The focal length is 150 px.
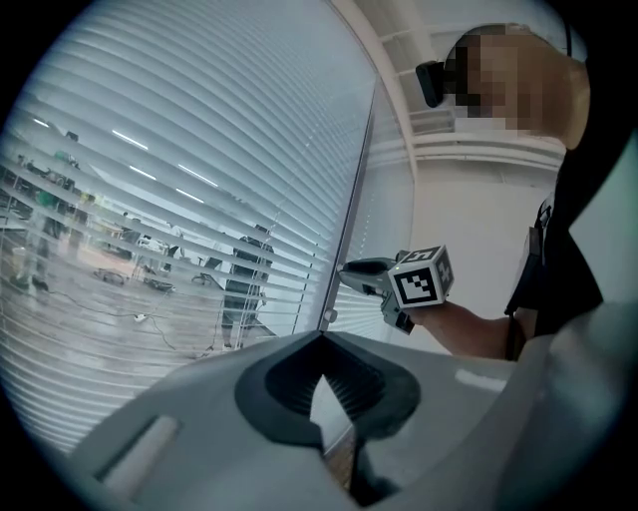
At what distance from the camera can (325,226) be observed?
1.088 feet

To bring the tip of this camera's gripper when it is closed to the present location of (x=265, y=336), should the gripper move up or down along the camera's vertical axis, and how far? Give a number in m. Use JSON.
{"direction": "down", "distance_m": 0.092}

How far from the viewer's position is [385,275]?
0.247m

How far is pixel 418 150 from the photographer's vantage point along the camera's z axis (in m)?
1.498

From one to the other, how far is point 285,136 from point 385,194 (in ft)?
1.864

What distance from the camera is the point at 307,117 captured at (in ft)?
0.826

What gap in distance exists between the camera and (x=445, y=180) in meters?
1.373

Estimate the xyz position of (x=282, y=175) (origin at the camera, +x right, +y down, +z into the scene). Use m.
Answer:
(-0.064, -0.137, 0.235)

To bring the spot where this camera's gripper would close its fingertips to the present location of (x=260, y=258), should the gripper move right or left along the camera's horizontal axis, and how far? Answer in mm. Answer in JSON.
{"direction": "left", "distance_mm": 101}

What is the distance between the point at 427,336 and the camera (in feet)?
3.202

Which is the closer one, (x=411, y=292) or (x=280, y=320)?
(x=411, y=292)

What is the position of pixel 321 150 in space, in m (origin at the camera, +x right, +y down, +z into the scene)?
(0.003, -0.235, 0.297)

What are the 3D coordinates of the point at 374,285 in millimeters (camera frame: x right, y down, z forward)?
(92, 52, 244)

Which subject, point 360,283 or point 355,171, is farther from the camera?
point 355,171

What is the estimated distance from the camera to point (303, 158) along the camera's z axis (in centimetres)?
26.3

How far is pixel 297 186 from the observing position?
262 mm

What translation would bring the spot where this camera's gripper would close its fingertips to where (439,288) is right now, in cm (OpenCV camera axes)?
(14.3, -1.0, 5.0)

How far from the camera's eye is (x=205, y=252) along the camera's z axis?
16.2 cm

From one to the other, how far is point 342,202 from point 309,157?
138mm

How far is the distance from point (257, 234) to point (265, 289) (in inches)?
3.61

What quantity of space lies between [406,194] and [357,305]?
1021 millimetres

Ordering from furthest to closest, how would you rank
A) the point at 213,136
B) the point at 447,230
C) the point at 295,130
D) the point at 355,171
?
the point at 447,230, the point at 355,171, the point at 295,130, the point at 213,136

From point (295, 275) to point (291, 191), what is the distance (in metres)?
0.156

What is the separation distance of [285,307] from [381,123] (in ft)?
2.982

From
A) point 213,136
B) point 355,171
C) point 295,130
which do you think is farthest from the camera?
point 355,171

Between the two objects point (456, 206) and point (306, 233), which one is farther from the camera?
point (456, 206)

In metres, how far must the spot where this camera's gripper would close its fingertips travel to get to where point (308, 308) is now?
0.216
